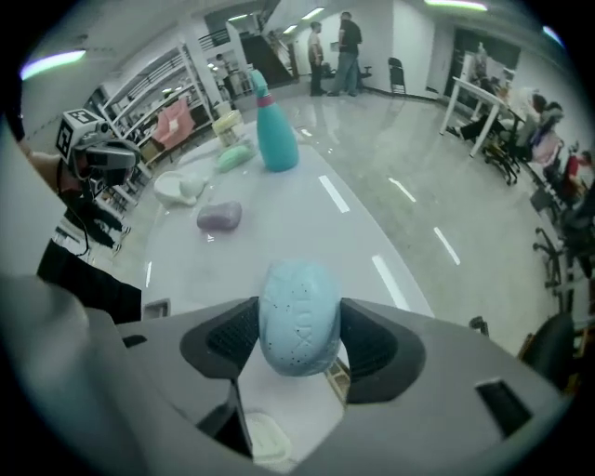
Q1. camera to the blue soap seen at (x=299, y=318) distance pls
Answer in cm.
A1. 7.3 cm.

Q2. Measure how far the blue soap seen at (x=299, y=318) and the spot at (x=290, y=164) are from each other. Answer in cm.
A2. 28.8 cm.

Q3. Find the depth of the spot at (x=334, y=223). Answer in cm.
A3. 20.6 cm.

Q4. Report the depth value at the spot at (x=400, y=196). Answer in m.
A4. 0.733 m.

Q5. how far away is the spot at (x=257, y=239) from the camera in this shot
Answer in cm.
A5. 21.6 cm.

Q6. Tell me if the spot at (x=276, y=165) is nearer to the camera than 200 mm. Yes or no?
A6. No.

